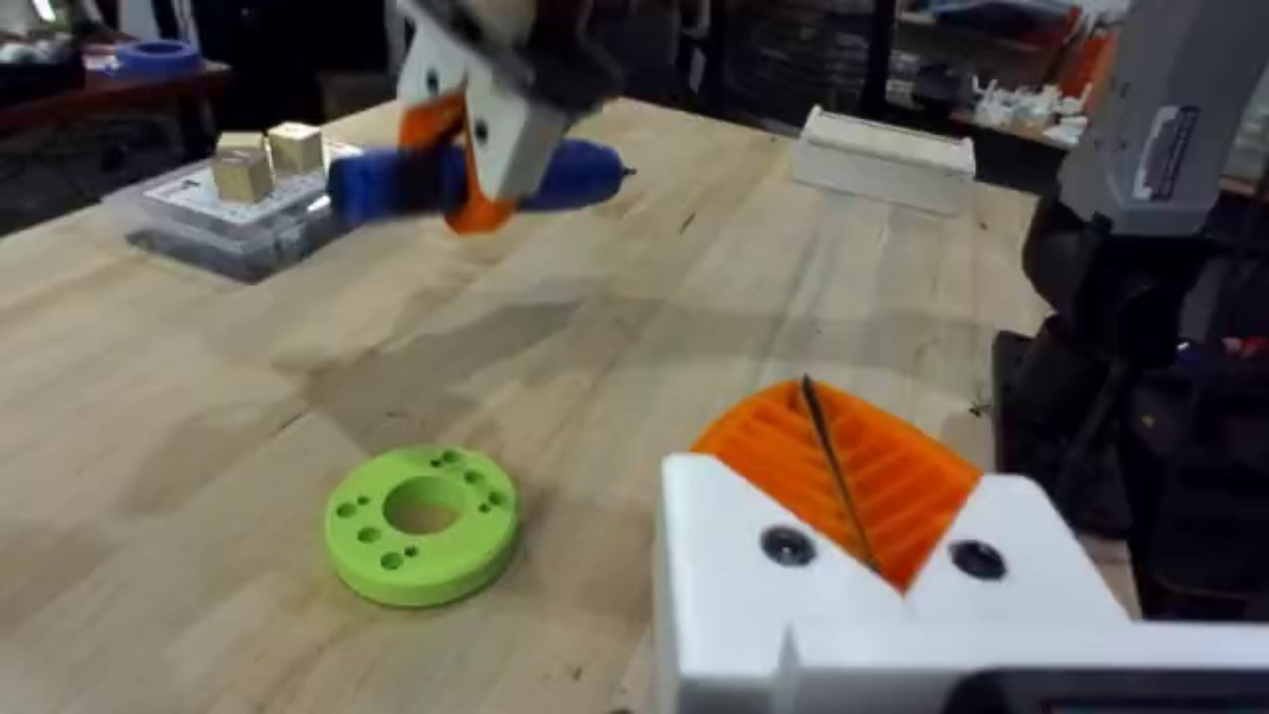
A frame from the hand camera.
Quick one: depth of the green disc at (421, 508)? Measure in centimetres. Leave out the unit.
35.2

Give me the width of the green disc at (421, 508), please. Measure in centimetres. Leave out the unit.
8.3

